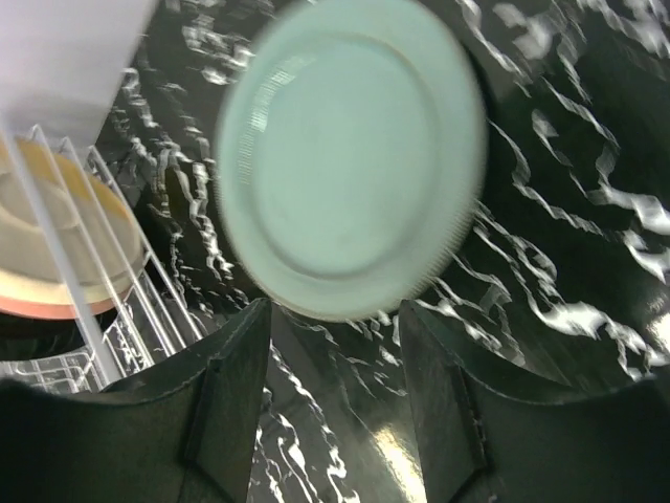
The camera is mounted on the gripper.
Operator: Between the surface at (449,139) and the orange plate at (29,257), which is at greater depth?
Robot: The orange plate at (29,257).
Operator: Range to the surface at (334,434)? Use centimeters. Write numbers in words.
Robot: Thirty-two centimetres.
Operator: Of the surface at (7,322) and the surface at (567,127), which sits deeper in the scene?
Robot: The surface at (7,322).
